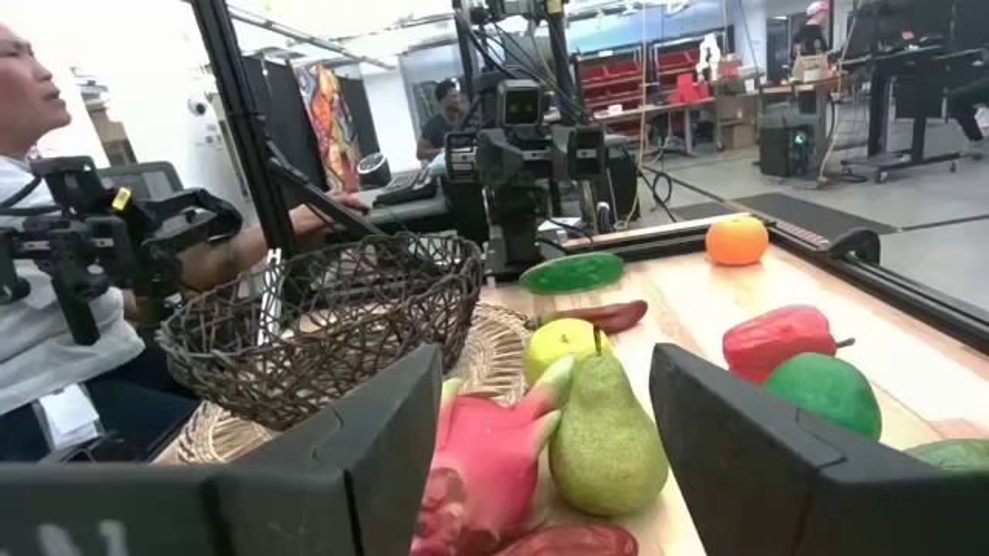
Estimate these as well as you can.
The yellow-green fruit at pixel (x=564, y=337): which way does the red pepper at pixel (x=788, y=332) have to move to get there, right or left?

left

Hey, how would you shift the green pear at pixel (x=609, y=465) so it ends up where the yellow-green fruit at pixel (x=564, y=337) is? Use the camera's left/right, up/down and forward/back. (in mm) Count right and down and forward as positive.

[-10, -61, 129]

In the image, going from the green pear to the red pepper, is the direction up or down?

up

